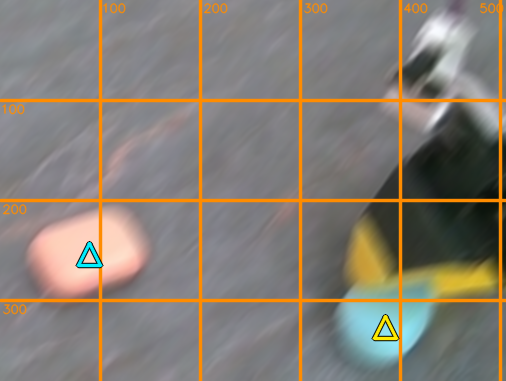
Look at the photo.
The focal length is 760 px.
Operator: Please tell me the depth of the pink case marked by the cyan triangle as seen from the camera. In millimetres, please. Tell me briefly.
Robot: Roughly 418 mm from the viewpoint.
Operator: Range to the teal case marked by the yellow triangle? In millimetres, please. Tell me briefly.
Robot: The camera is 394 mm from the teal case marked by the yellow triangle.
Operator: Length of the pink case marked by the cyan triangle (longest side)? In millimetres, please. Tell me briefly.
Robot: I make the pink case marked by the cyan triangle about 61 mm.
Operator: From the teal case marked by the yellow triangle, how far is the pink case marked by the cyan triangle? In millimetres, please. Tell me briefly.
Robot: I get 161 mm.
